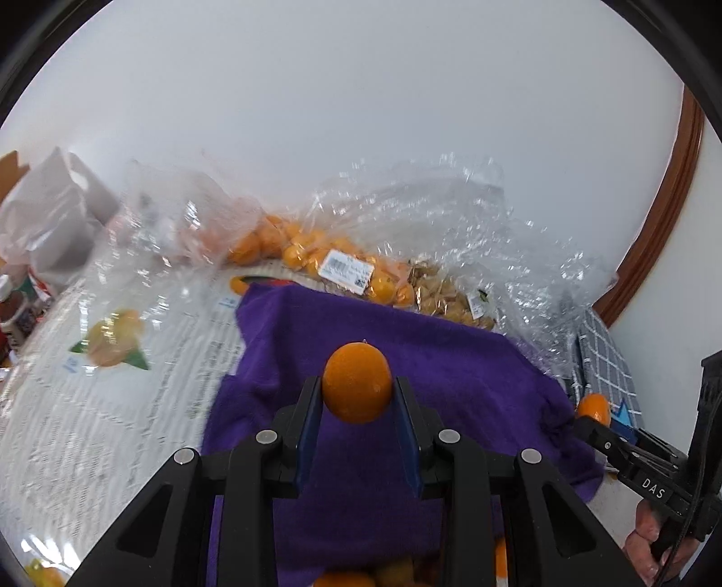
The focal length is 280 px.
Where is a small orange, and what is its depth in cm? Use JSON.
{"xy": [357, 374], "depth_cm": 11.6}
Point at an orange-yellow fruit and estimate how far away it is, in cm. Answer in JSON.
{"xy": [247, 251], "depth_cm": 29.7}
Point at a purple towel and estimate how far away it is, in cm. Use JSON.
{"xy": [357, 514], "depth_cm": 14.2}
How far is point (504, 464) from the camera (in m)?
0.068
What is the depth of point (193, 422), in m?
0.156
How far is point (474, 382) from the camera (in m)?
0.270
